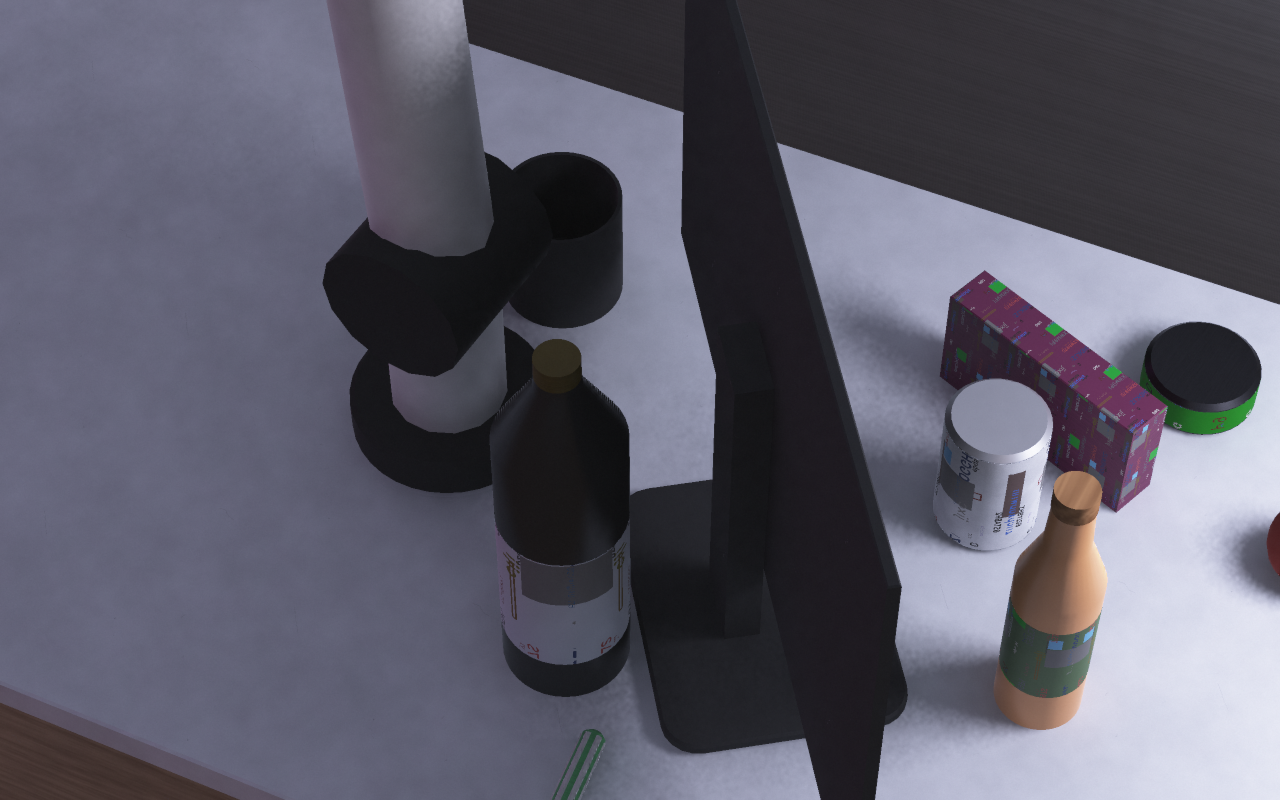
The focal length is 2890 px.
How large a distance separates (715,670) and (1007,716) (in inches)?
7.87

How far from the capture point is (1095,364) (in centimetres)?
203.0

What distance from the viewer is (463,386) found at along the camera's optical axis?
2.03 m

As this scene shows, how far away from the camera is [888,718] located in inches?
76.65

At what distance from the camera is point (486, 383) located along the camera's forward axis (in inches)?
80.33

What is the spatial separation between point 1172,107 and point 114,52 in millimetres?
866

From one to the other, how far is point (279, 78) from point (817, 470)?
2.719ft

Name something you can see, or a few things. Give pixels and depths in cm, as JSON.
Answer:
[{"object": "mug", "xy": [576, 264], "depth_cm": 211.5}, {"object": "monitor", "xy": [789, 477], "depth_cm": 177.4}]

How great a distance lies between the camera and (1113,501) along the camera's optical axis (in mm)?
2057

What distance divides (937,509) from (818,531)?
367 mm

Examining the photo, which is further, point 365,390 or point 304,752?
point 365,390

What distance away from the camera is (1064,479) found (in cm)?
179.4

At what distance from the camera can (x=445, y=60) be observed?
1.80 m

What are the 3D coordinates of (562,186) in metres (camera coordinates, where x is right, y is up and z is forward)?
(-0.058, 0.161, 2.176)

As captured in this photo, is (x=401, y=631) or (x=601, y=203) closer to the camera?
(x=401, y=631)

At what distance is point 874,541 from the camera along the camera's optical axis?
1.52 metres

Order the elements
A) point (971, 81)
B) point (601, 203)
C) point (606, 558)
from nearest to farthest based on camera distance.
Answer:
point (606, 558) < point (601, 203) < point (971, 81)

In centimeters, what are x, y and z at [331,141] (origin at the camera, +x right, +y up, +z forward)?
(-24.4, 20.5, 228.9)
